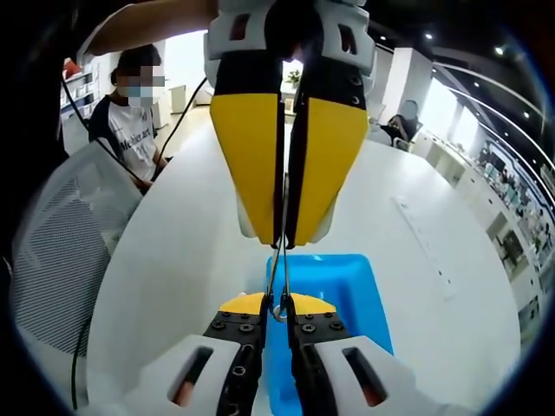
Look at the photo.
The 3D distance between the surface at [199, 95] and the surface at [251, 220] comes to 488cm.
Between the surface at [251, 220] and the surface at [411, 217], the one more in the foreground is the surface at [251, 220].
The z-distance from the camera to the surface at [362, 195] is 39cm.
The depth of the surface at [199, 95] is 351cm.
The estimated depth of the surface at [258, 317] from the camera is 8cm.
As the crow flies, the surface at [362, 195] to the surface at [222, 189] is 31cm.
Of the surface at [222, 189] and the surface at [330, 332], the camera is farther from the surface at [222, 189].
